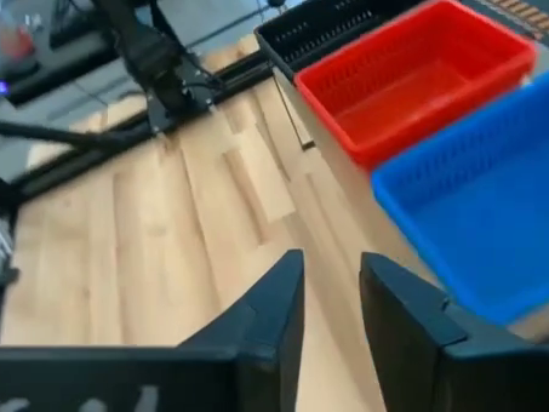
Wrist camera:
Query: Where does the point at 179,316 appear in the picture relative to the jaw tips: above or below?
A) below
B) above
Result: A)
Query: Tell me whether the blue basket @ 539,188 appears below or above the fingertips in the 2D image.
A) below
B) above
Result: B)
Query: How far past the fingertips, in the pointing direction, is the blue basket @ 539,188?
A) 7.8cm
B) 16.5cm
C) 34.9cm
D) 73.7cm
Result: B)
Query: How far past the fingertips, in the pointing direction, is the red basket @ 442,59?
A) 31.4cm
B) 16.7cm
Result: A)
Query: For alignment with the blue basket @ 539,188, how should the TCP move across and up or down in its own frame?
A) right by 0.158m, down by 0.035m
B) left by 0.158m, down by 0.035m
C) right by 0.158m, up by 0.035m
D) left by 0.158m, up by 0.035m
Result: A)
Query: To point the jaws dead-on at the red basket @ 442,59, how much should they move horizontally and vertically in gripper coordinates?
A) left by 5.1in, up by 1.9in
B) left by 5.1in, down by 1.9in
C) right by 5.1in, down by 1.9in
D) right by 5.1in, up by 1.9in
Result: D)
